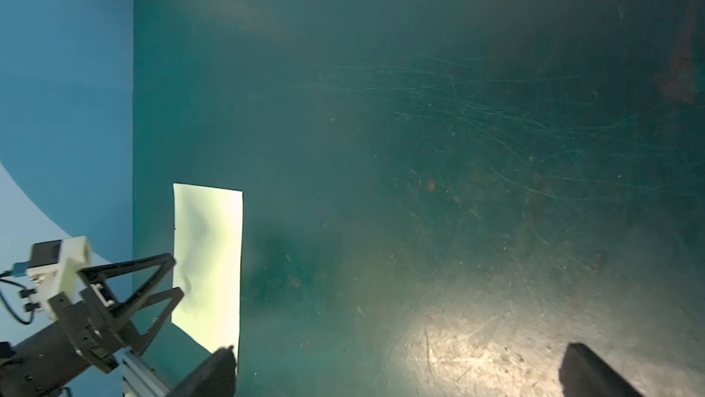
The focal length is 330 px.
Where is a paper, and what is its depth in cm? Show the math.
Pixel: (208, 208)
Endpoints: (205, 348), (208, 187)
Span in the image = √((208 - 205)² + (348 - 187)²) = 161 px
Actual span ≈ 19.8 cm
Distance = focal length · actual span / span in the image = 330 · 19.8 / 161 = 40.6 cm
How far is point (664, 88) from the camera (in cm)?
14.8
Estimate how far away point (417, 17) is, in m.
0.230
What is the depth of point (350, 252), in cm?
26.9
